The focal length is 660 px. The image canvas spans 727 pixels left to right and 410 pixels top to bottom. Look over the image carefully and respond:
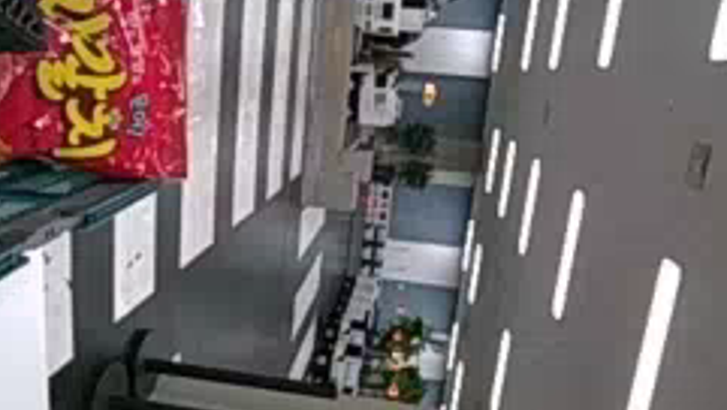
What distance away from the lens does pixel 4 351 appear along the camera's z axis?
1.795ft

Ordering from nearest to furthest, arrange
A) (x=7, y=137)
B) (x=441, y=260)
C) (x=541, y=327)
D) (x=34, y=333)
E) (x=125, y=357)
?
(x=7, y=137) → (x=34, y=333) → (x=125, y=357) → (x=541, y=327) → (x=441, y=260)

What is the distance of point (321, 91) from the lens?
6961mm

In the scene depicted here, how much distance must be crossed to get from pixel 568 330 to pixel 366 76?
4.500m

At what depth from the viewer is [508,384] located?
8.340 meters

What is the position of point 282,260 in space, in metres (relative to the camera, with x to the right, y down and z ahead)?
(-0.771, 0.522, 6.042)

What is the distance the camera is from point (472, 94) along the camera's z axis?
1302.8 centimetres

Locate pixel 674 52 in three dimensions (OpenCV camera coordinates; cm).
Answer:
(202.1, -99.7, 460.2)

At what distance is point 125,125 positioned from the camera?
41.7 centimetres

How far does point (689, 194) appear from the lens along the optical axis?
4011mm

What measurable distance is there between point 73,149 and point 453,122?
12943 millimetres

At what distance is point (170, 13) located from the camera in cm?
43.4

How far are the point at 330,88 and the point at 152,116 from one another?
22.384ft

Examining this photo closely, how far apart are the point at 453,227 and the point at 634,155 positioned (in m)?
8.312

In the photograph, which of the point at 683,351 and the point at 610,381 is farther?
the point at 610,381

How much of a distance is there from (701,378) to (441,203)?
9819 millimetres

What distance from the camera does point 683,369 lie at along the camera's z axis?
3736mm

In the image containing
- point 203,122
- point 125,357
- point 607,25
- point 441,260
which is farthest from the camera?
point 441,260

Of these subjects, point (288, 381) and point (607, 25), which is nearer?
point (288, 381)

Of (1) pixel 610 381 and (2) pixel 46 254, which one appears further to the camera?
(1) pixel 610 381

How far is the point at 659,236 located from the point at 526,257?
4.059 metres

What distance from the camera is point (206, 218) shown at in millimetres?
3577

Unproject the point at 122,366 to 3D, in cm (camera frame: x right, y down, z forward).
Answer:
(-97.5, 65.1, 251.9)
